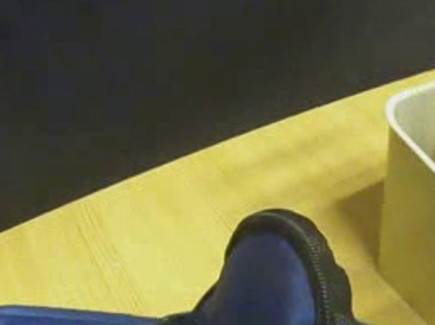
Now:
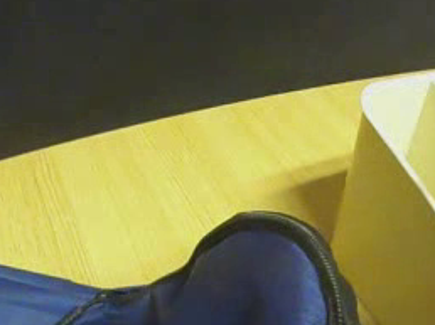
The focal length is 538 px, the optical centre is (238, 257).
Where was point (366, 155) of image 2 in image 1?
[397, 162]
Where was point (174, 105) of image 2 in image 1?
[205, 136]
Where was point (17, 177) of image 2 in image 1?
[64, 225]
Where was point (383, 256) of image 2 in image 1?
[425, 260]
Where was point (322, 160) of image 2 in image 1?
[357, 173]
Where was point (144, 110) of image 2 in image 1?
[176, 144]
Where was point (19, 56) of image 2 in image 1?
[46, 109]
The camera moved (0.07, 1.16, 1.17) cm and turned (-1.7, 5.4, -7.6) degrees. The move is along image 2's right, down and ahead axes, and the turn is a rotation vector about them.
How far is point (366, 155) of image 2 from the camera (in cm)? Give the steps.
In image 1: (397, 162)
Lens distortion: too large to triangulate
Depth by eye ~ 39.7 cm
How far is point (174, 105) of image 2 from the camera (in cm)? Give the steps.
In image 1: (205, 136)
Lens distortion: too large to triangulate
Depth by eye ~ 61.0 cm
